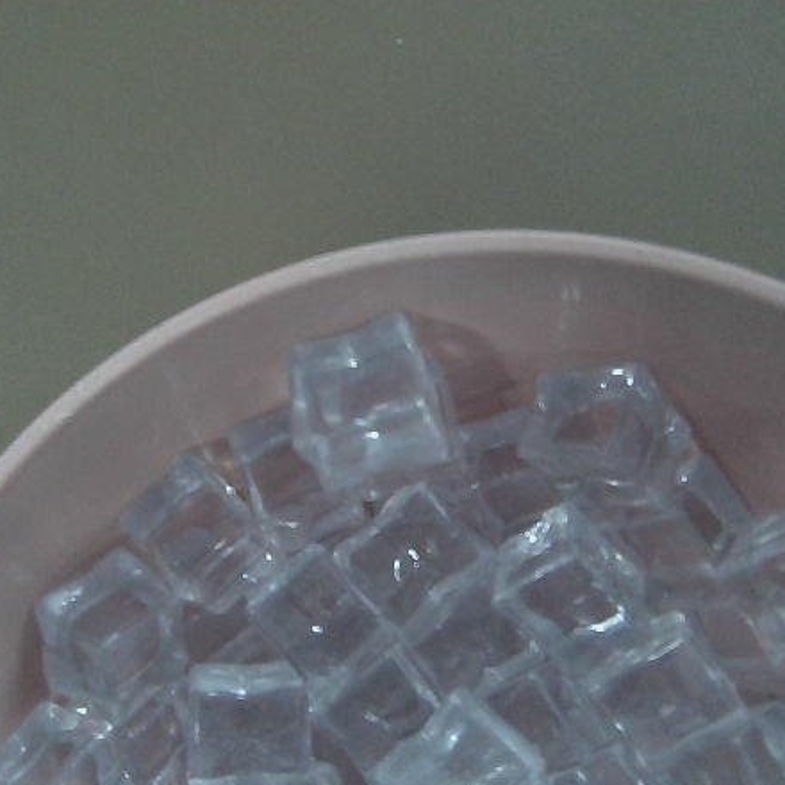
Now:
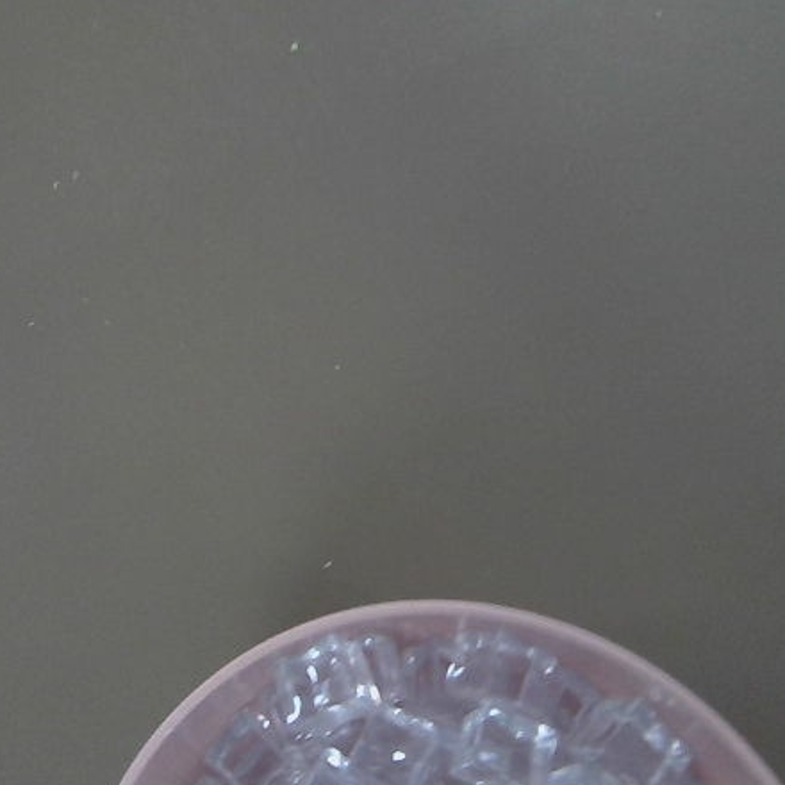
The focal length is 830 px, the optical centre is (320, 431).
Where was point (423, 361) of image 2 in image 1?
[511, 42]
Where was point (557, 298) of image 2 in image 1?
out of view
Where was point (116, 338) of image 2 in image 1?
out of view
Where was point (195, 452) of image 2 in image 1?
[175, 151]
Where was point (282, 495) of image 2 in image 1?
[291, 216]
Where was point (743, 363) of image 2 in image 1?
out of view
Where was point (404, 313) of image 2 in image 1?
out of view
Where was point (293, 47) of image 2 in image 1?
out of view
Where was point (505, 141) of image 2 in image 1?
out of view
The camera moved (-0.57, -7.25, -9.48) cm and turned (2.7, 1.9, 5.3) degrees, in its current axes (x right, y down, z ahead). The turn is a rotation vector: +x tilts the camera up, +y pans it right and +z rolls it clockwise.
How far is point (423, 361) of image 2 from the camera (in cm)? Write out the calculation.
In image 1: (511, 42)
Lens distortion: small
Corrected for the turn = (511, 42) rotated by (-2.7, -1.9, -5.3) degrees = (445, 77)
Parallax in y = 77 - 361 = -284 px
Pixels from centre = 77 - 431 = -354 px
Depth = (focal length × move down - pixels from centre × move ahead) / parallax = (830 × (-7.25) - (-354) × (-9.48)) / (-284) = (-6017.5 - 3355.92) / (-284) = -9373.42 / (-284) = 33.0 cm
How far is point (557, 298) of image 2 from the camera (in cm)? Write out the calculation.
In image 1: out of view, so can't triangulate
Estimated depth ≈ 32.8 cm
